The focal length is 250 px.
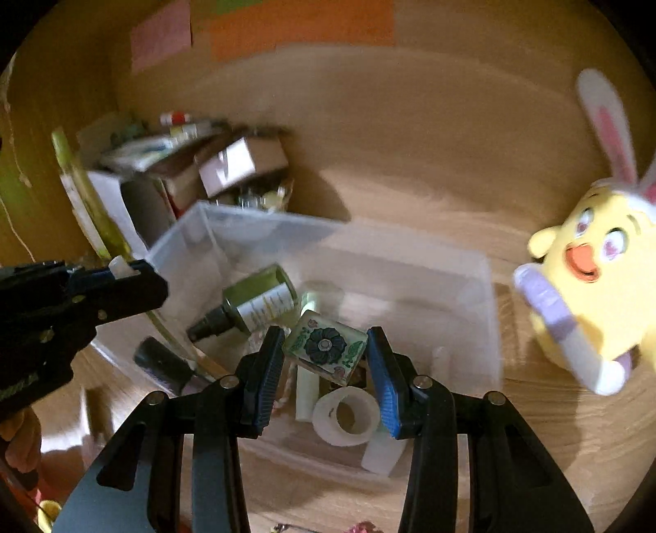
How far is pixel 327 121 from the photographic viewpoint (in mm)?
230

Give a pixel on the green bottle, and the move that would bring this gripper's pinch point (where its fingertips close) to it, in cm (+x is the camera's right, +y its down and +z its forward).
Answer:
(254, 303), offset (-5.2, -1.4, 5.3)

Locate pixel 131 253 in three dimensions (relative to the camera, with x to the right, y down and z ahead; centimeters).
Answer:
(-27.7, -2.8, 29.1)

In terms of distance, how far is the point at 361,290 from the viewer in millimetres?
232

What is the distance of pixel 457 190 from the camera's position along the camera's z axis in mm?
230

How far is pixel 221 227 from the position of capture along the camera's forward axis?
0.757 feet

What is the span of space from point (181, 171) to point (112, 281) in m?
0.187

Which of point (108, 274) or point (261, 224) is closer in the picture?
point (108, 274)

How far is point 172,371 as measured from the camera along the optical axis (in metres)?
0.139

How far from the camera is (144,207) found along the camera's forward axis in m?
0.213

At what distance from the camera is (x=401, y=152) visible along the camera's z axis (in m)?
0.227

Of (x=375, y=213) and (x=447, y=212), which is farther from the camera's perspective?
(x=375, y=213)

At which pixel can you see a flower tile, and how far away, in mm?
(325, 347), 113 mm

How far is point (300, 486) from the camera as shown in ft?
0.414

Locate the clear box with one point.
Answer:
(197, 233)

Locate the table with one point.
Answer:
(533, 410)

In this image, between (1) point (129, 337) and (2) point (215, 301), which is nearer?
(1) point (129, 337)

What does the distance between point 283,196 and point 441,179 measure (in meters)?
0.166

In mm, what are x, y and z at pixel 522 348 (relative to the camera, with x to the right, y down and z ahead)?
(193, 73, 181)

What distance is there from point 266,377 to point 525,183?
28.3 centimetres

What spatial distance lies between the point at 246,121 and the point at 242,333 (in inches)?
9.44
